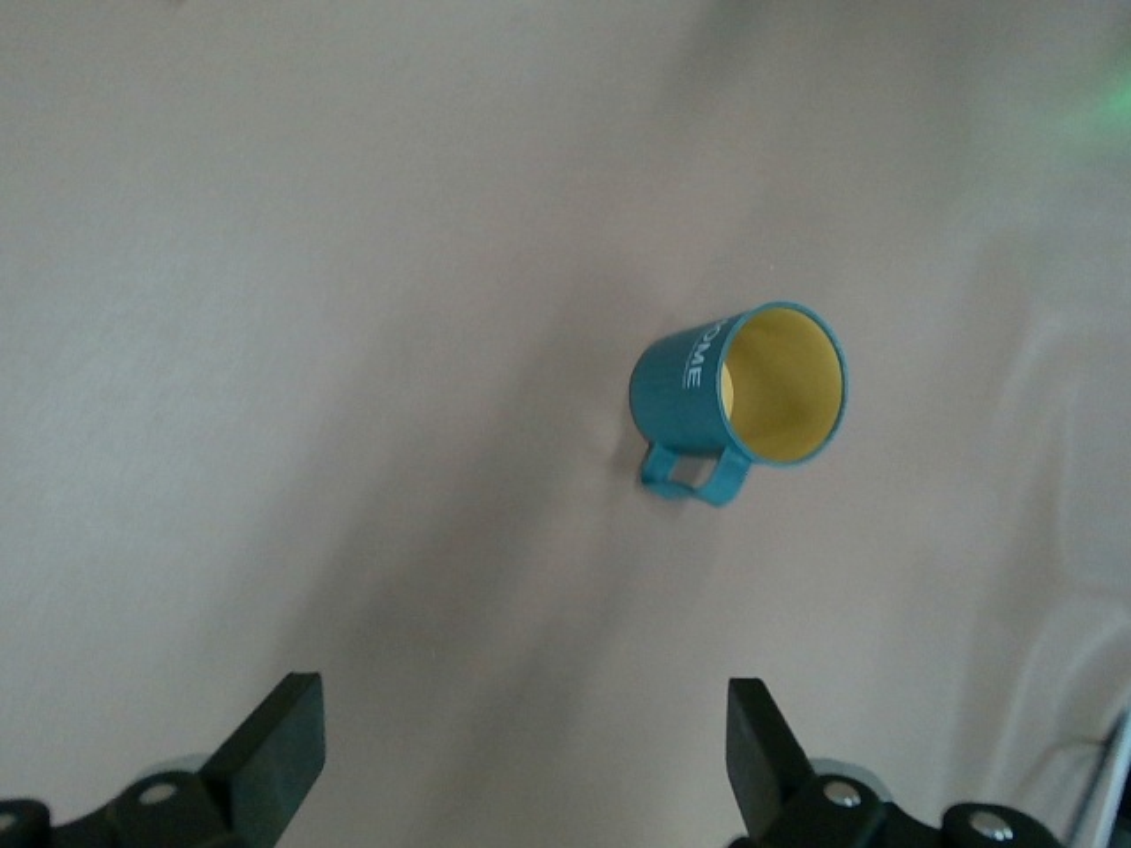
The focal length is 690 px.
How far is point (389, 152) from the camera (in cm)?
35.2
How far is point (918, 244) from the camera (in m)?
0.508
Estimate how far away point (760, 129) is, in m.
0.451
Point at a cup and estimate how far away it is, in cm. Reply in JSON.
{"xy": [744, 389], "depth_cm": 40.5}
